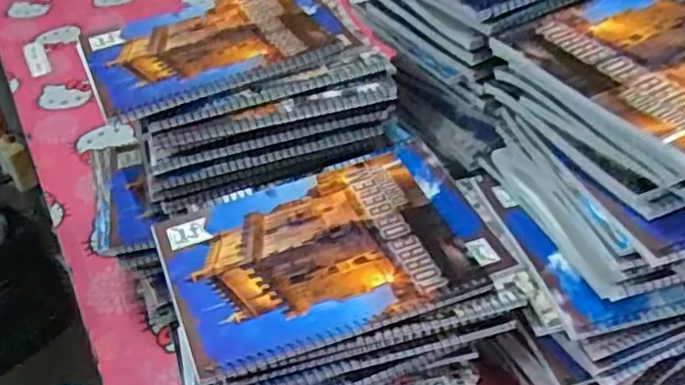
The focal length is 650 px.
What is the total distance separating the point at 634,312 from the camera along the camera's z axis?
424mm

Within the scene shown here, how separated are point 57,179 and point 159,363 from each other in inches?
12.71

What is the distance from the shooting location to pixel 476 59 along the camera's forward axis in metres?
0.499

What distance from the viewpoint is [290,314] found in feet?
1.344

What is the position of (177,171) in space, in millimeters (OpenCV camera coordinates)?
(-134, -17, 517)

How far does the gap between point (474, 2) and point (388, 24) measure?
0.119m

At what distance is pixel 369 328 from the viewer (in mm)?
409

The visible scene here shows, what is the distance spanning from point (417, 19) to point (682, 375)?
33.8cm

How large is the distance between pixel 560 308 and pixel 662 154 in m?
0.118

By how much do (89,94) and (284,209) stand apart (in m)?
0.566

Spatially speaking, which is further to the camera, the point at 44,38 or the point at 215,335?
the point at 44,38

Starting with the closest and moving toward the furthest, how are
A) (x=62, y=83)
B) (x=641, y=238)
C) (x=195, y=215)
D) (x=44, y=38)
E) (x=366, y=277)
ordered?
(x=641, y=238), (x=366, y=277), (x=195, y=215), (x=62, y=83), (x=44, y=38)

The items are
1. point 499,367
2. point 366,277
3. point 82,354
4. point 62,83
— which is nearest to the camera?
point 366,277

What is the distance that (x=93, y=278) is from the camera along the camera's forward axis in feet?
2.218

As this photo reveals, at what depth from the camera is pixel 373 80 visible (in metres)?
0.531

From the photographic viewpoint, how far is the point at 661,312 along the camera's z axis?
1.419ft

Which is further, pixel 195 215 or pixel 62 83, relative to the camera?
pixel 62 83

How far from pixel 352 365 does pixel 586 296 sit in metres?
0.156

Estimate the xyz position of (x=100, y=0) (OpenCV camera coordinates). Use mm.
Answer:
(-423, -335, 1108)

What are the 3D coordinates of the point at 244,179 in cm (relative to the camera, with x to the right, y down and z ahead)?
(-8.3, -1.1, 54.3)

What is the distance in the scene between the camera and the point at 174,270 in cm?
44.3

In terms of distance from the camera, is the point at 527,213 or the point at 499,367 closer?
the point at 527,213

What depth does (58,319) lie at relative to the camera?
60.23 inches
